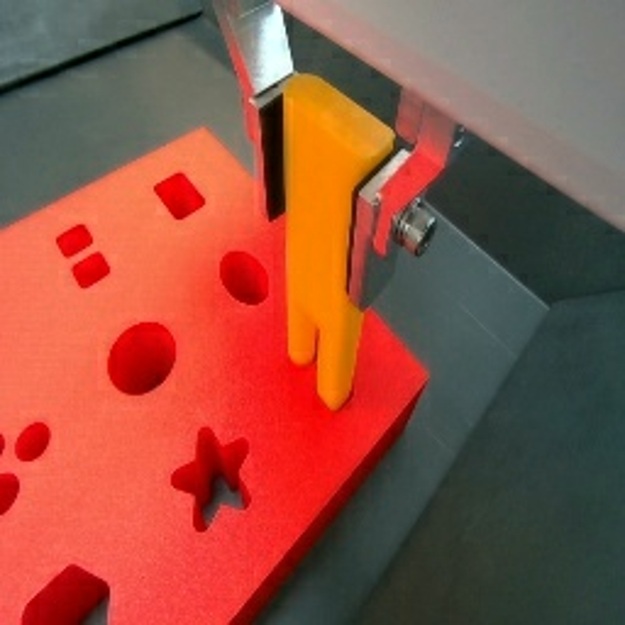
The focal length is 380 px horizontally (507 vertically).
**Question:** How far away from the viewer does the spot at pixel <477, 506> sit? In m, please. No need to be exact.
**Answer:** 0.21 meters

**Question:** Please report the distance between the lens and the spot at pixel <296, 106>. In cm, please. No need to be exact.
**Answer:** 12 centimeters

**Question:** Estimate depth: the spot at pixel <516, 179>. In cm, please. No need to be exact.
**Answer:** 31 centimeters

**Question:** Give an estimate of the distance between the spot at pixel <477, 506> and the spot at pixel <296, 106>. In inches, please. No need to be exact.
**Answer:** 7 inches

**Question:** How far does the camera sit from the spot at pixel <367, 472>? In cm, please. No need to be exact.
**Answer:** 23 centimeters

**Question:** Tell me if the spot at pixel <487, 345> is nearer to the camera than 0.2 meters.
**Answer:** No

